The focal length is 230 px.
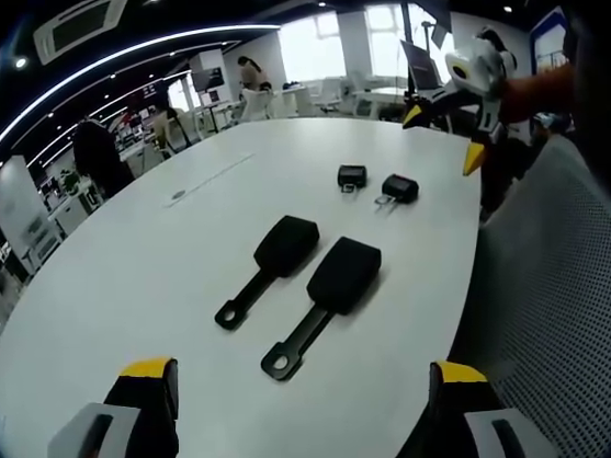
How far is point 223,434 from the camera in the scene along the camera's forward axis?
128 mm

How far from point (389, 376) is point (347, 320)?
68 millimetres

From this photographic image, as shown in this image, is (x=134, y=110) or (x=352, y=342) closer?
(x=352, y=342)

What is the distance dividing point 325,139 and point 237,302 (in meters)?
0.52

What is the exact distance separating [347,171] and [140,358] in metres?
0.41

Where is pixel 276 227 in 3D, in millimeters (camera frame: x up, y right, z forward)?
(2, -34, 280)

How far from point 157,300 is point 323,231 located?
24.2 cm

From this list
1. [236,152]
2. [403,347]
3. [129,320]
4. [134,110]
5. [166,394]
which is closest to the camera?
[166,394]

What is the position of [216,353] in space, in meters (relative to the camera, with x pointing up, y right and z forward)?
(-0.120, -0.087, 0.192)

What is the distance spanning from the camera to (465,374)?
0.230 ft

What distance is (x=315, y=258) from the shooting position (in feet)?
0.90

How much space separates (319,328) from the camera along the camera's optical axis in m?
0.20

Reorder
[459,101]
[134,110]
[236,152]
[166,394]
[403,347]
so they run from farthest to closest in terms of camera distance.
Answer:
[134,110]
[236,152]
[459,101]
[403,347]
[166,394]

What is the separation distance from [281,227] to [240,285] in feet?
0.28

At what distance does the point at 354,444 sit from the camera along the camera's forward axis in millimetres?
115

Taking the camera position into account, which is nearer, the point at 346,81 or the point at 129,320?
the point at 129,320

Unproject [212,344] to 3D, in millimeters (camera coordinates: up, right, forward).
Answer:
(-114, -94, 199)

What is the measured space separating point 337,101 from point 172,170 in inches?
123.31

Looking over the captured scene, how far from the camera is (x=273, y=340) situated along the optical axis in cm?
19.8

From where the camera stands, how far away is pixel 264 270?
25.3 cm

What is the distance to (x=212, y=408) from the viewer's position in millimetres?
148

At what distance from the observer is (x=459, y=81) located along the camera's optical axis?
0.793 feet

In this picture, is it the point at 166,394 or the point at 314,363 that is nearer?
the point at 166,394
